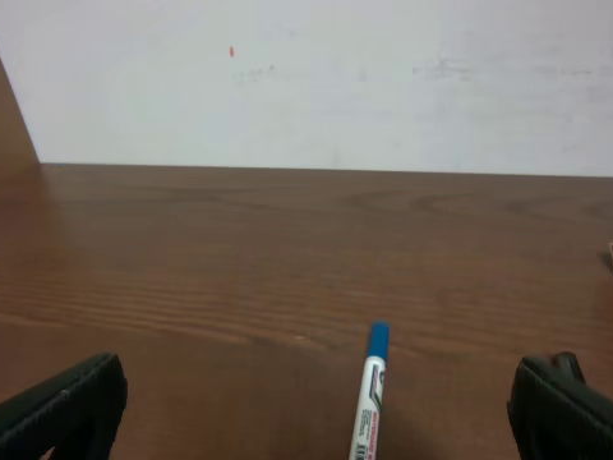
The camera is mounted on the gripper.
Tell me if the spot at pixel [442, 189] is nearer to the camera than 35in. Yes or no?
Yes
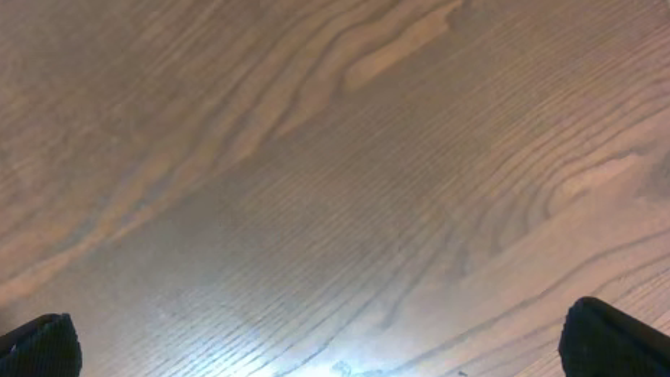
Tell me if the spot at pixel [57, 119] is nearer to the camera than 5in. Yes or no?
No
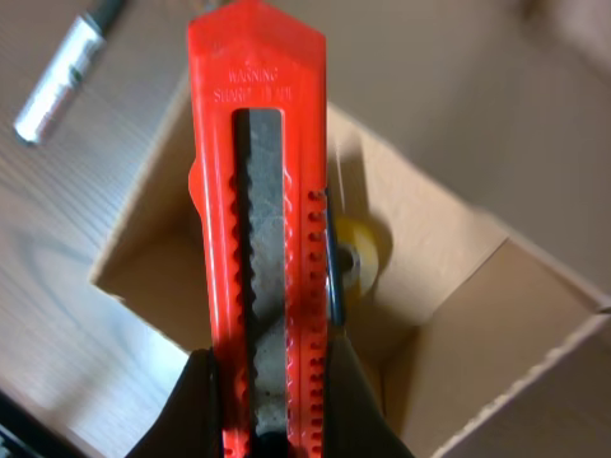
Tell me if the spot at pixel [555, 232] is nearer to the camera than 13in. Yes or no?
Yes
